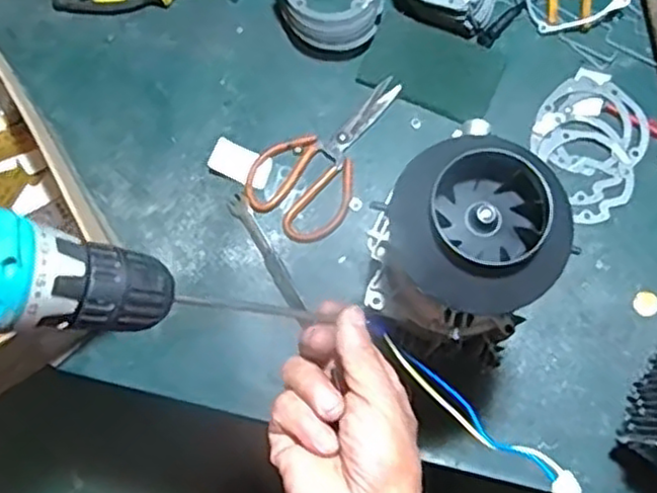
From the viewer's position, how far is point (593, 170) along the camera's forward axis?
72.8 centimetres

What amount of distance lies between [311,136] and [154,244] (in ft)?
0.651

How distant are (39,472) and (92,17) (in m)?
0.934

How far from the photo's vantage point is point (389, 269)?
500 millimetres

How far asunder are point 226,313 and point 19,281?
17.16 inches

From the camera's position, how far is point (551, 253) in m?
0.401

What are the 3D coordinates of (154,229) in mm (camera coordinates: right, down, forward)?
(-181, -19, 761)

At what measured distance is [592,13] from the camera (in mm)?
767

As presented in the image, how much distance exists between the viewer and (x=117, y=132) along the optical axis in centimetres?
78.4

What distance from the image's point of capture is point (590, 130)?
2.408 ft

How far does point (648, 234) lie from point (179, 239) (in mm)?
484

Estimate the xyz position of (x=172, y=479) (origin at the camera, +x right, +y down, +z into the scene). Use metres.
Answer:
(-0.290, 0.436, 1.389)

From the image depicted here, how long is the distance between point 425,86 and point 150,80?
0.997ft

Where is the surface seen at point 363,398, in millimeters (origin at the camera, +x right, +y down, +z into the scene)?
(21, 88, 419)

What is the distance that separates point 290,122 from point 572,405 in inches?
16.10

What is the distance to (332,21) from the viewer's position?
28.83 inches

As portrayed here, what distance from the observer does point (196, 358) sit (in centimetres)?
72.6

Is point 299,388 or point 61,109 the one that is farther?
point 61,109

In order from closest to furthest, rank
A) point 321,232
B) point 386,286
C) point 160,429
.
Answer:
point 386,286, point 321,232, point 160,429

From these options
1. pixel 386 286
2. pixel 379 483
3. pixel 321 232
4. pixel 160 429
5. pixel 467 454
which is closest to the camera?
pixel 379 483

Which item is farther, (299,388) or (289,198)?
(289,198)

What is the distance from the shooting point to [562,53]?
0.761 meters

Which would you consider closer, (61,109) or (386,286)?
(386,286)
